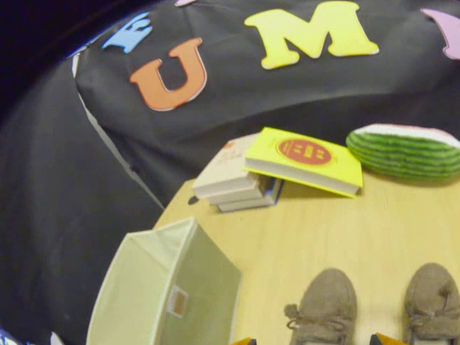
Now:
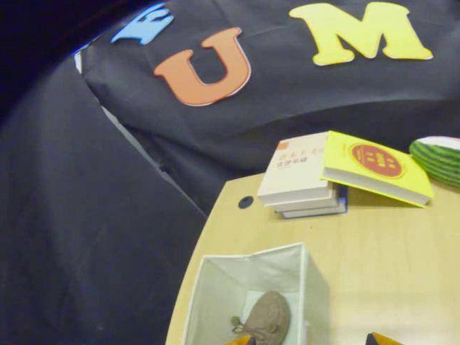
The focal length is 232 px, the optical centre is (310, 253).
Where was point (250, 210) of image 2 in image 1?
[196, 205]
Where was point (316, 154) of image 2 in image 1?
[248, 149]
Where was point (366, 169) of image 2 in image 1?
[289, 159]
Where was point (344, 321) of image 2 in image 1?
[248, 311]
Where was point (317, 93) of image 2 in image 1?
[265, 94]
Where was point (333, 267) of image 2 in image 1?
[250, 257]
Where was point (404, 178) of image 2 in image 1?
[330, 168]
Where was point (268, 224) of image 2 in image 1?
[206, 218]
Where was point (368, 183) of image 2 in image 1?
[290, 172]
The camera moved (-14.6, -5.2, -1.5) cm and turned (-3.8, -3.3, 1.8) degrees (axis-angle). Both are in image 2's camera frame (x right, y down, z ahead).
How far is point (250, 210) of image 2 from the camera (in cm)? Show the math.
In image 1: (196, 205)
Lens distortion: too large to triangulate
Estimated depth ≈ 68.3 cm
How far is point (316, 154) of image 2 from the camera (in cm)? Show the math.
In image 1: (248, 149)
Lens distortion: too large to triangulate
Estimated depth ≈ 54.1 cm
